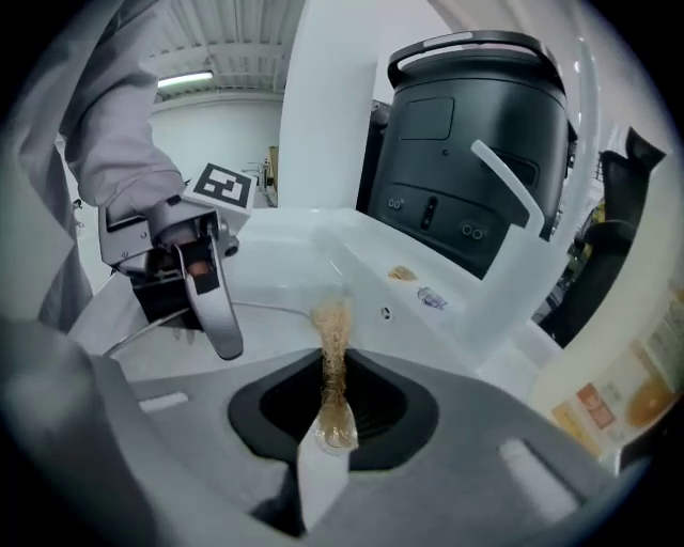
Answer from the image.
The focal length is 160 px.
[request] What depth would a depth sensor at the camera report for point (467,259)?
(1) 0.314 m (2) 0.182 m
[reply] 1
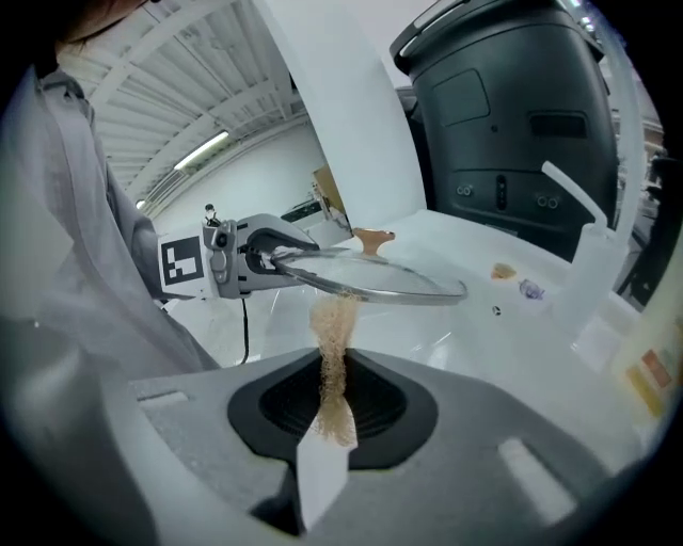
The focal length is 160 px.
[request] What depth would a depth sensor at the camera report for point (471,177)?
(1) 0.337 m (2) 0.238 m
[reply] 1
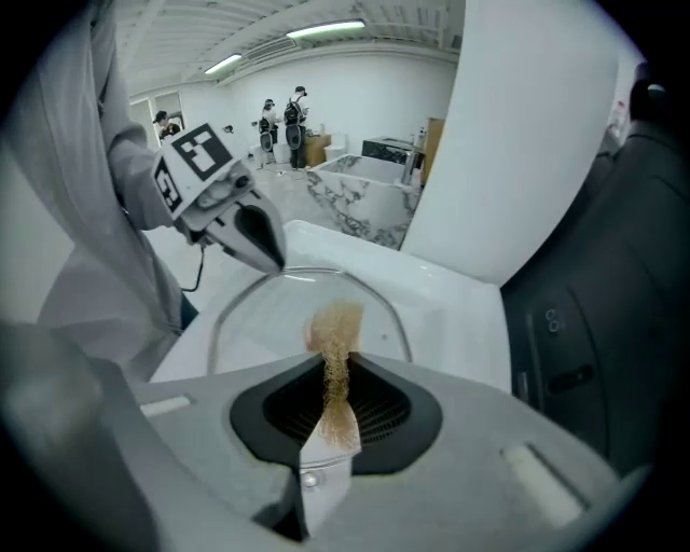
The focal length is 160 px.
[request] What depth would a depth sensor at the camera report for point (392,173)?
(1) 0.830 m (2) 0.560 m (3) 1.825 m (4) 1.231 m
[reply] 1
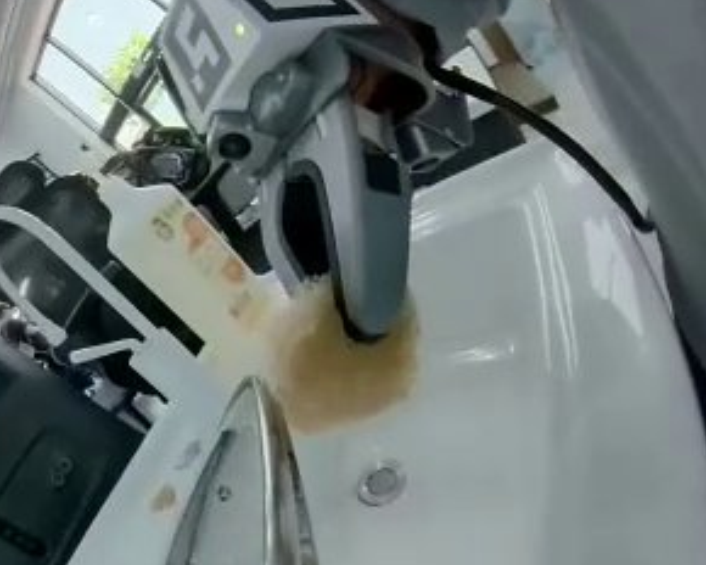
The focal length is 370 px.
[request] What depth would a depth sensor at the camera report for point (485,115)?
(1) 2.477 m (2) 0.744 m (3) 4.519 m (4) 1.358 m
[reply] 2
